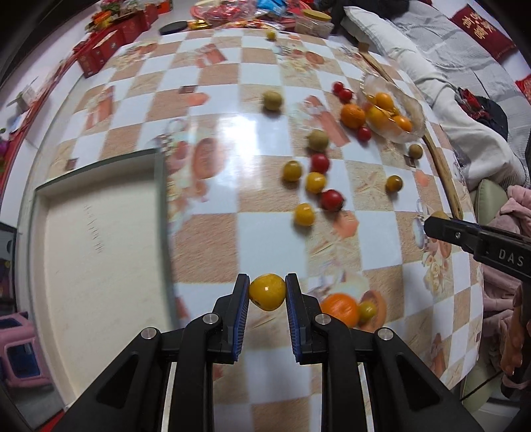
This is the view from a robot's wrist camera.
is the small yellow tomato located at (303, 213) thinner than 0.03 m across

yes

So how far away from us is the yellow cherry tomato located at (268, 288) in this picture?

approximately 0.108 m

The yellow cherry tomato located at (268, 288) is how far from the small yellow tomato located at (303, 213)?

approximately 0.094 m

